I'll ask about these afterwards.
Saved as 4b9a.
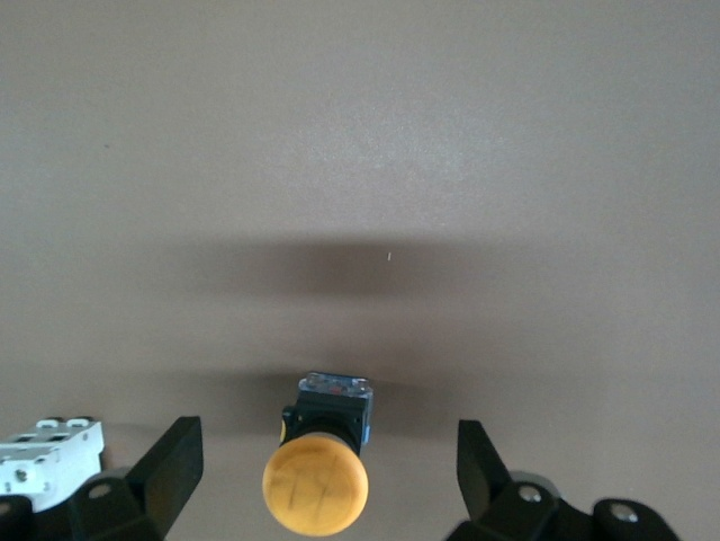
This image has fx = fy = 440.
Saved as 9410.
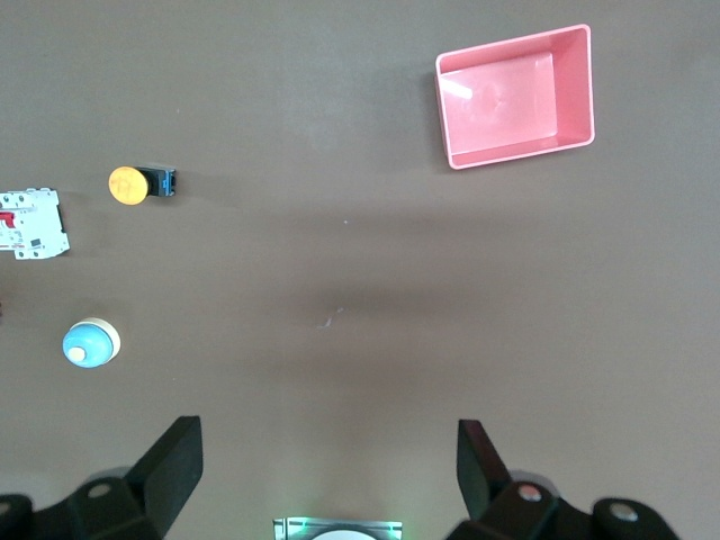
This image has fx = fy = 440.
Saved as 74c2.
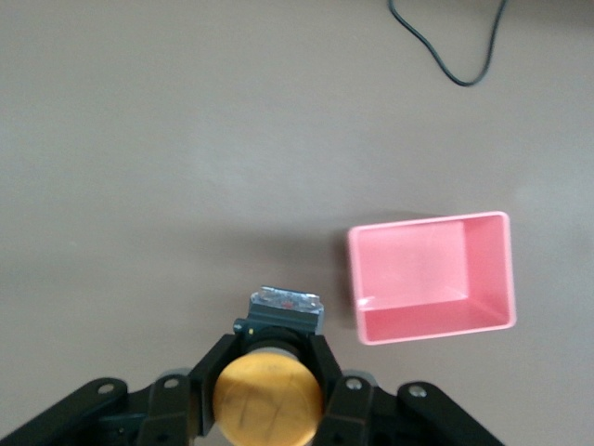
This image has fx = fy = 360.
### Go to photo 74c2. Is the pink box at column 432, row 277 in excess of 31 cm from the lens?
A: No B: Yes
B

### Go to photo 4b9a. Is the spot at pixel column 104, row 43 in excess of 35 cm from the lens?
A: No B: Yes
A

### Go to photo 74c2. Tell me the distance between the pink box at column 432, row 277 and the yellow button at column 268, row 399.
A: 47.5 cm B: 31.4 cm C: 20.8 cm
B

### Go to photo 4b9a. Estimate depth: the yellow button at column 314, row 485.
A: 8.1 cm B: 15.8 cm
B

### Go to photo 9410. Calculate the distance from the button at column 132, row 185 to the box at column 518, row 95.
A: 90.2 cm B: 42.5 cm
B

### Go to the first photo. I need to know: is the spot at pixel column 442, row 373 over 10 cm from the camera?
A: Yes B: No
A

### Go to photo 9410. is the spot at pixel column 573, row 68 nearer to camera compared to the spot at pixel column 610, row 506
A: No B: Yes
A

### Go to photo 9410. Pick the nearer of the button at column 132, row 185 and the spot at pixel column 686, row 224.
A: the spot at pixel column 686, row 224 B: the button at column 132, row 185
B

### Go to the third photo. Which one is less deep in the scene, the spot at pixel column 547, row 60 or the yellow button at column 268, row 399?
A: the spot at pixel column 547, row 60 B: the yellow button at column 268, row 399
B

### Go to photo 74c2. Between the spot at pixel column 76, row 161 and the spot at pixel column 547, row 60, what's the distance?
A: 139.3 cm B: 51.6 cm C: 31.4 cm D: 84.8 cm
B

